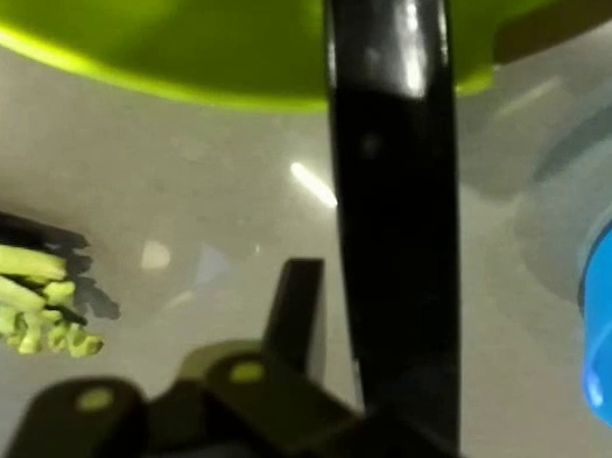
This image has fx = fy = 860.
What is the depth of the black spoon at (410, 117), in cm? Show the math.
True size ~ 1.8 cm
Endpoints: (331, 123), (455, 115)
Size in the image = sqrt((455 - 331)**2 + (123 - 115)**2) = 124 px
Depth = focal length * true size / size in the image = 860 * 1.8 / 124 = 12.5 cm
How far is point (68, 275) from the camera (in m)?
0.31
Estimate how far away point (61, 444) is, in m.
0.10
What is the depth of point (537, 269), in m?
0.33
